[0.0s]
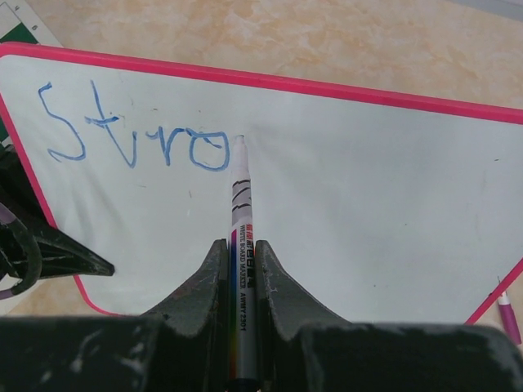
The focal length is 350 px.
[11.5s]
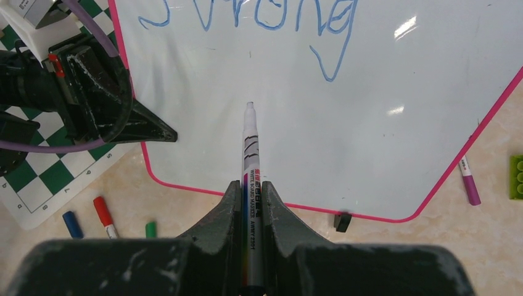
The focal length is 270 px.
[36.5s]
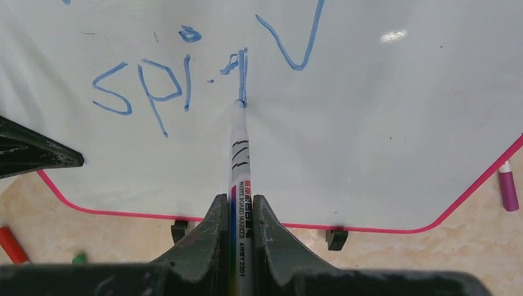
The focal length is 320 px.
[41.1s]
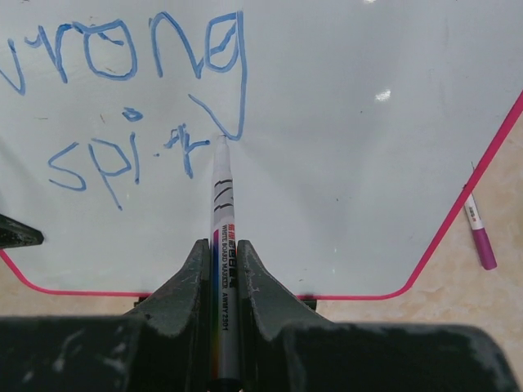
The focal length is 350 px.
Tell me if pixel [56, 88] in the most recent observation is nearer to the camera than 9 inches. Yes.
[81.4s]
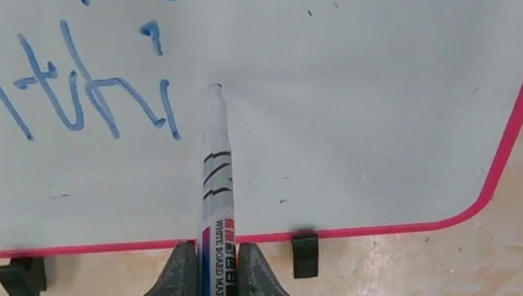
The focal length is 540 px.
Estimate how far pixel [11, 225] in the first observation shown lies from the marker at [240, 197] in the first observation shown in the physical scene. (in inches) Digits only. 6.0
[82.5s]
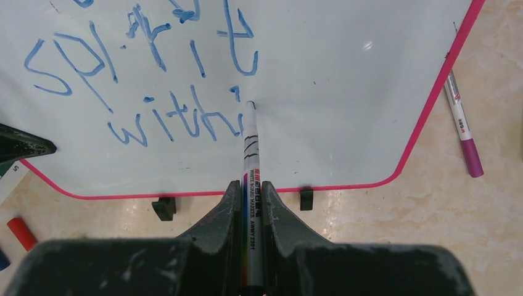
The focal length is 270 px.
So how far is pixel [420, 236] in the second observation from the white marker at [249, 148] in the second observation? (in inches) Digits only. 13.1
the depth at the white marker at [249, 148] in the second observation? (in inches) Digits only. 6.2
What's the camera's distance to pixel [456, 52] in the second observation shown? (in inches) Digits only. 8.5
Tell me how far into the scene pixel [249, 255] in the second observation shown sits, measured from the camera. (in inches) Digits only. 3.9
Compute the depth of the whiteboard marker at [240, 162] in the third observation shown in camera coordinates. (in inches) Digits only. 5.8
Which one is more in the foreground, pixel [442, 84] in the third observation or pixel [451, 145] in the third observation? pixel [442, 84] in the third observation
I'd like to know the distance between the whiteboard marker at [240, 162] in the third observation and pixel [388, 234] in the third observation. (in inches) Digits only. 9.9
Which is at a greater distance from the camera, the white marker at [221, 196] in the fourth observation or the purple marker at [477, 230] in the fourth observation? purple marker
